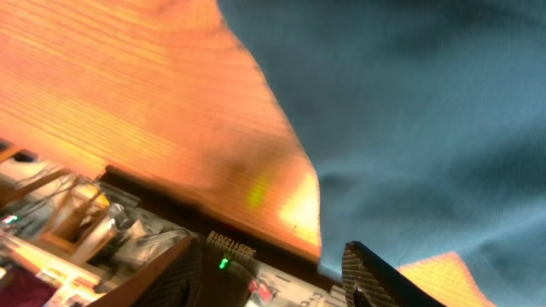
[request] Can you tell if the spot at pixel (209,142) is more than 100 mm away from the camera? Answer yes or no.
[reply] yes
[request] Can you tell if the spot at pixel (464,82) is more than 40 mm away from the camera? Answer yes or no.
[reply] yes
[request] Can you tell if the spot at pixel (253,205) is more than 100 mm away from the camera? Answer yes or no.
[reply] yes
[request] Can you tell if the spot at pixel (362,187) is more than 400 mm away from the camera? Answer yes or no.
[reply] no
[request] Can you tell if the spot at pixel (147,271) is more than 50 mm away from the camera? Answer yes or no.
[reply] yes
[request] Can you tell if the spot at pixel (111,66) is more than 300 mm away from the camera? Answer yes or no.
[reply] no
